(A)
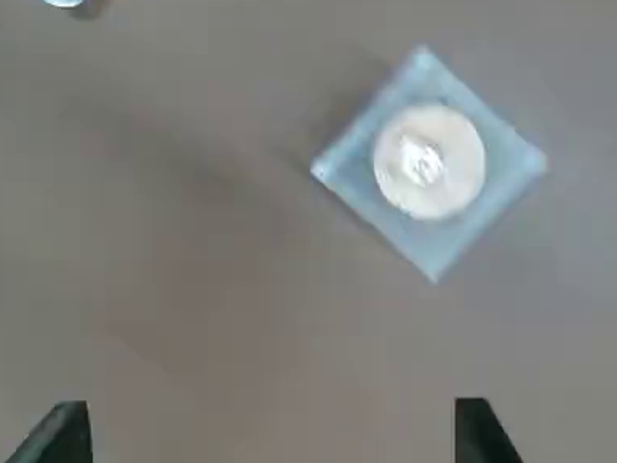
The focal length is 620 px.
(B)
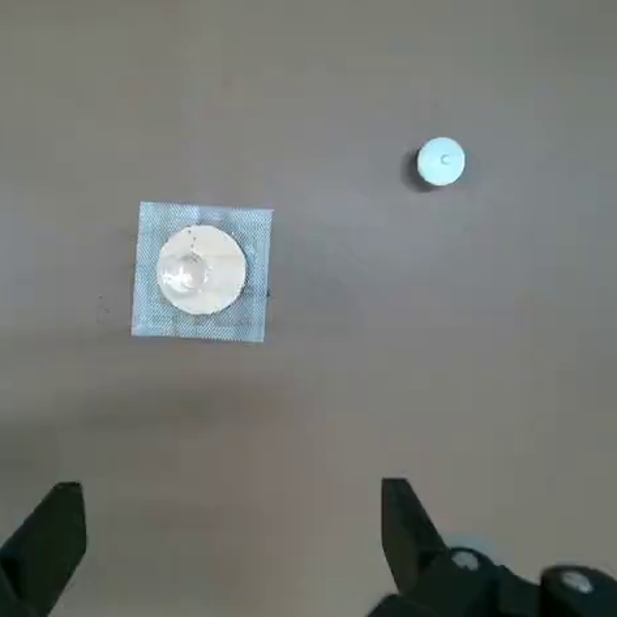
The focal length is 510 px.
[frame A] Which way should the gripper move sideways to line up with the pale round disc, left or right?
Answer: Right.
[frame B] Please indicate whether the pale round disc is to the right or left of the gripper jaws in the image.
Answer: Left.
